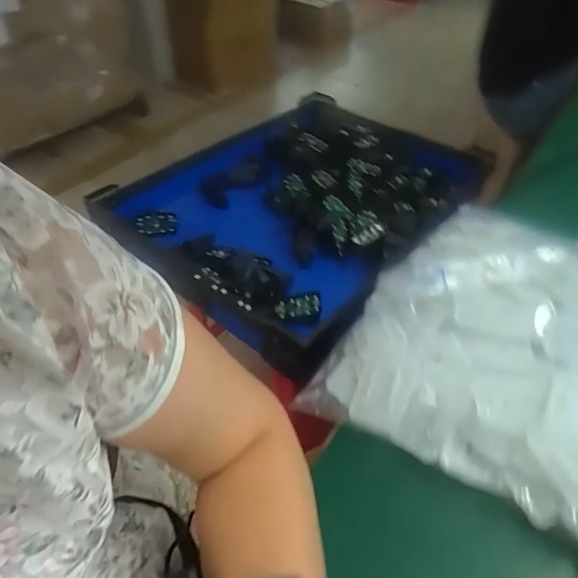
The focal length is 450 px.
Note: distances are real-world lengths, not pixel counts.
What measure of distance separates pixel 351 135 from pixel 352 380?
0.622 meters

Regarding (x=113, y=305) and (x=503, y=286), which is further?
(x=503, y=286)

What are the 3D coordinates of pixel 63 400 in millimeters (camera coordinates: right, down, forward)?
(-92, 45, 187)

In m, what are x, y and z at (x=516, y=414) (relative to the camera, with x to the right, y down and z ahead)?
(0.166, 0.091, 0.331)

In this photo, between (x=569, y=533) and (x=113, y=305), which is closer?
(x=113, y=305)

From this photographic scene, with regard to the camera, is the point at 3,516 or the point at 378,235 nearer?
the point at 3,516

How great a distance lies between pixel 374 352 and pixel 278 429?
4.64 inches

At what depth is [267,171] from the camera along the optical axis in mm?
855

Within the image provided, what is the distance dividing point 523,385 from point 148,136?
1.752 m

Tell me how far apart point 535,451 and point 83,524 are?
28.1 centimetres

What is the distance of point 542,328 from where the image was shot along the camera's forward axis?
380 millimetres

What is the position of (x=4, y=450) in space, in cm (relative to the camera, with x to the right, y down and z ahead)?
(-10.7, 6.0, 17.4)

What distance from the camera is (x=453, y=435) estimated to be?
34.0 centimetres

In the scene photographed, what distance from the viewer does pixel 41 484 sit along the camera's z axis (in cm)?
18.8

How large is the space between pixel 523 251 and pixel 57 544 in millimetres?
422

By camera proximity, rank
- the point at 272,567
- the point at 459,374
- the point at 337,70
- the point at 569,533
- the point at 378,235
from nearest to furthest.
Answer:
1. the point at 272,567
2. the point at 569,533
3. the point at 459,374
4. the point at 378,235
5. the point at 337,70

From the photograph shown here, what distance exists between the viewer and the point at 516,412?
33.2cm

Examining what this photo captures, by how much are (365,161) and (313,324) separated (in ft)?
1.266

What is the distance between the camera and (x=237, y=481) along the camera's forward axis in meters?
0.282

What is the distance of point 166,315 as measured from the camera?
0.249 metres

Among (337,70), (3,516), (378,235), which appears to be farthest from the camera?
(337,70)

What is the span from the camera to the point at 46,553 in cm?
21.2

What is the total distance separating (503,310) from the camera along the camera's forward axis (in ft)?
1.298
